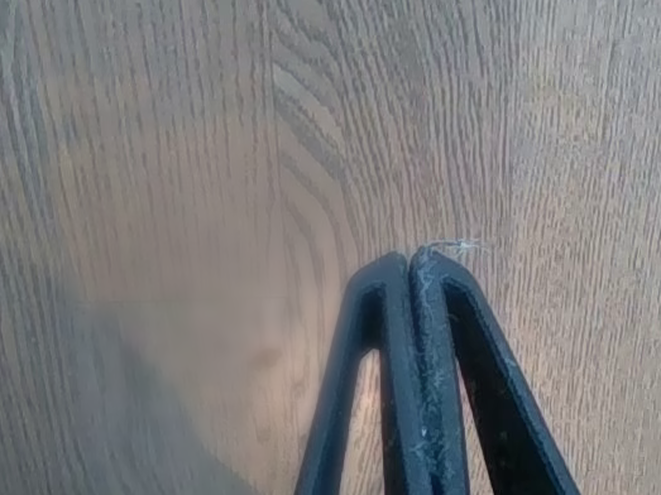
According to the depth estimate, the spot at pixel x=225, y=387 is 493 mm from the camera.
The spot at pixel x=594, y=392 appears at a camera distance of 480 mm.
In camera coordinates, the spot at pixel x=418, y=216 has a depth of 451 mm.
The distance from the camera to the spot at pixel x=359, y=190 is 448 mm.
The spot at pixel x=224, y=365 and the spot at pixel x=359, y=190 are 136 mm apart.
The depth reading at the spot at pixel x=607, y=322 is 465 mm.
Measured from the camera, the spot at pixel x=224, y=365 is 488 mm away.
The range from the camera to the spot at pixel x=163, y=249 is 466 mm.
